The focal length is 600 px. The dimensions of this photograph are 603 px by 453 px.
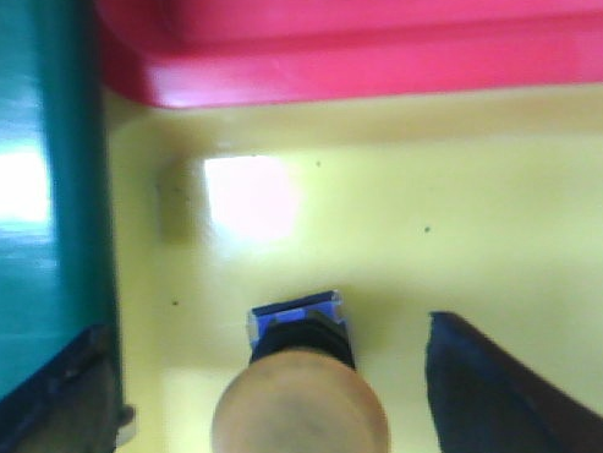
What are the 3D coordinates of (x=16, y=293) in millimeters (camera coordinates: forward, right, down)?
(135, -65, 15)

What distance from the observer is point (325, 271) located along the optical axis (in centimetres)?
20.2

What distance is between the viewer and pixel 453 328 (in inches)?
4.23

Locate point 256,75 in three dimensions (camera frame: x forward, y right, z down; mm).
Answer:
(167, -13, -42)

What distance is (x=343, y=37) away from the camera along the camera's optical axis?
0.184 meters

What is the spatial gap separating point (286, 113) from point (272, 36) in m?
0.036

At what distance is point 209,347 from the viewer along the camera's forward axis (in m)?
0.206

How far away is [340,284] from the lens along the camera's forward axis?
20.3cm

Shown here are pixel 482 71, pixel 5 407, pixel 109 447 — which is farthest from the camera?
pixel 482 71

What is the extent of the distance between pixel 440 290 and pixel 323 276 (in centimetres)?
3.8

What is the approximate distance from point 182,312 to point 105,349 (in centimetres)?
10.0

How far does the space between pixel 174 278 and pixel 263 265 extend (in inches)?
1.22

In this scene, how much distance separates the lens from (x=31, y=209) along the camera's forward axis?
5.25 inches

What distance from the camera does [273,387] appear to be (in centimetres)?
12.9

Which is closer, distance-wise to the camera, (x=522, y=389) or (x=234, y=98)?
(x=522, y=389)

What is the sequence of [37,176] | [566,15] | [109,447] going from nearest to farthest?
[109,447]
[37,176]
[566,15]

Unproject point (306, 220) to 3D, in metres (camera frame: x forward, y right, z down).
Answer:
(0.201, 0.002, -0.002)

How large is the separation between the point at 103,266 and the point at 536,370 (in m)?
0.142

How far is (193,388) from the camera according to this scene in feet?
0.682

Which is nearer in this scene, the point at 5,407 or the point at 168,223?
the point at 5,407

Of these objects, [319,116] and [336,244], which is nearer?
[319,116]

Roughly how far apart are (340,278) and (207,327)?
4.8 centimetres

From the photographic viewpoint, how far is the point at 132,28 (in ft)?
0.563
